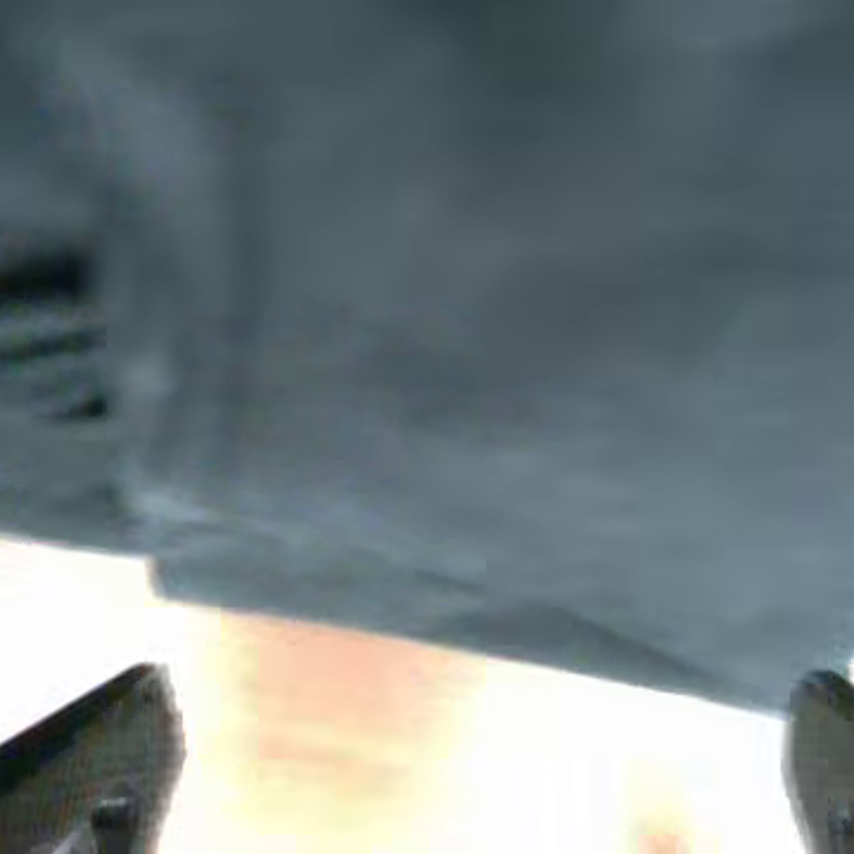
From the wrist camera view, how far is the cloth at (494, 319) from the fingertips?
9.2cm.

